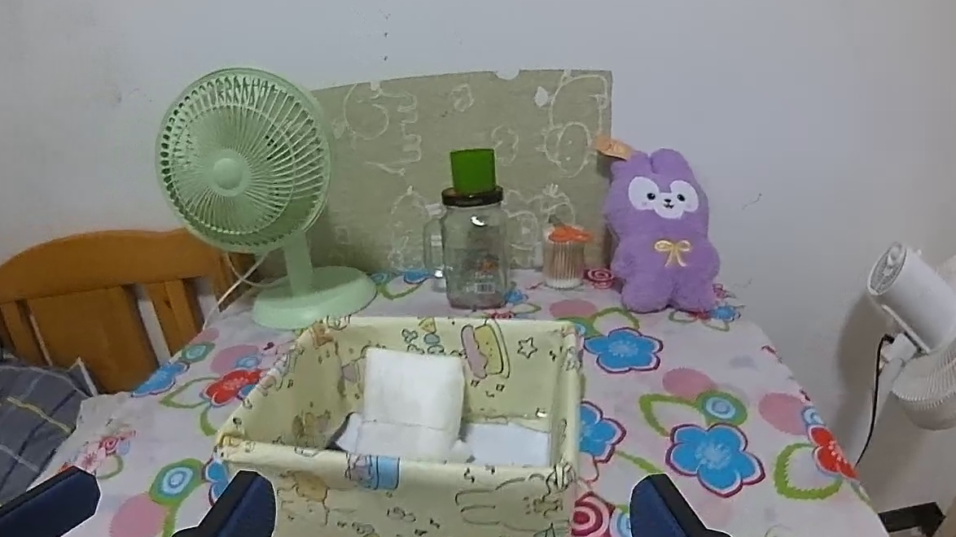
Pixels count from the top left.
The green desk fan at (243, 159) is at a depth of 46.2 centimetres.
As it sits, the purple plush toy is 15.7 centimetres tall.
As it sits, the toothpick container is 7.9 centimetres tall.
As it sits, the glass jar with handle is 17.2 centimetres tall.
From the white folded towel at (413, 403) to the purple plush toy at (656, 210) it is 39.5 centimetres.
